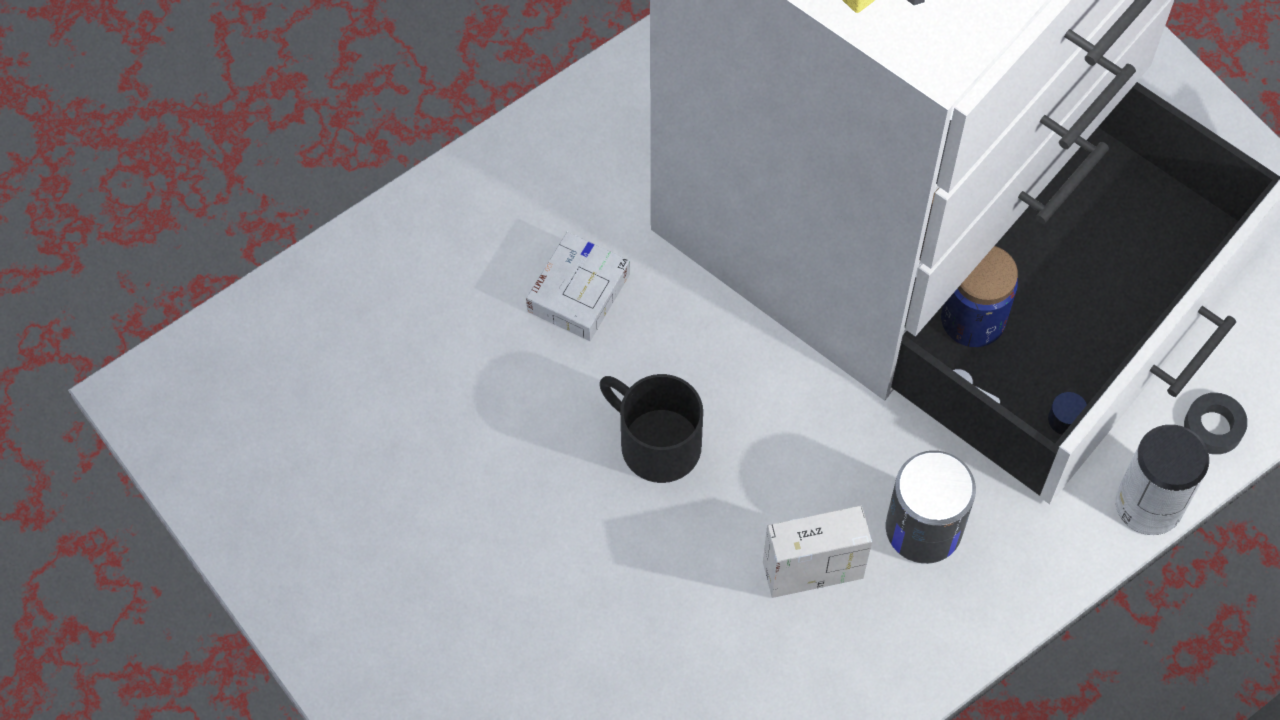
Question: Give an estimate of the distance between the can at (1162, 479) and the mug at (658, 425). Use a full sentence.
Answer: Measured point to point, the can at (1162, 479) and the mug at (658, 425) are 49 centimeters apart.

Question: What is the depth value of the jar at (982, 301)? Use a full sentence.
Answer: The jar at (982, 301) appears at a camera distance of 225 centimeters.

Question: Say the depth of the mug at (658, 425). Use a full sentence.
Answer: From the lens, the mug at (658, 425) is about 231 centimeters away.

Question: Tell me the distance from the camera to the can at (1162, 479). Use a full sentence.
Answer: Seen from the camera, the can at (1162, 479) lies at a depth of 216 centimeters.

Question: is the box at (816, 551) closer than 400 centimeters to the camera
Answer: Yes

